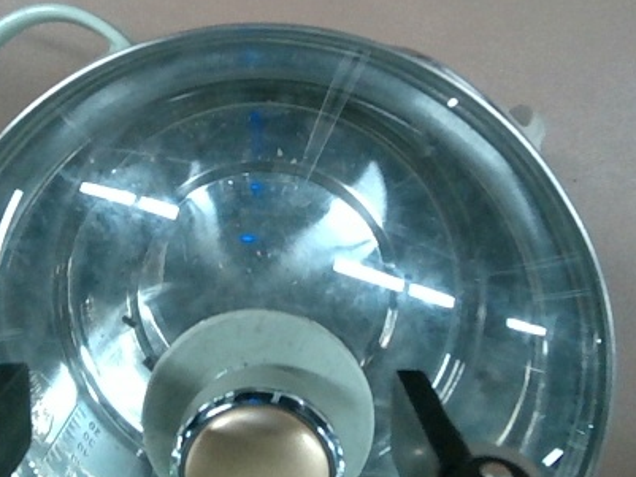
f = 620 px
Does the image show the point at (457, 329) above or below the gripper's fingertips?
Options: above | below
above
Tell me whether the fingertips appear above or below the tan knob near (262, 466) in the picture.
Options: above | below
above
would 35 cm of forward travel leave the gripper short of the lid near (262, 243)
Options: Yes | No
No
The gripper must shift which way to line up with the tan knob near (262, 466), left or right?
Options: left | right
right
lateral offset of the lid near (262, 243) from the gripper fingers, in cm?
Right: 1.6 cm
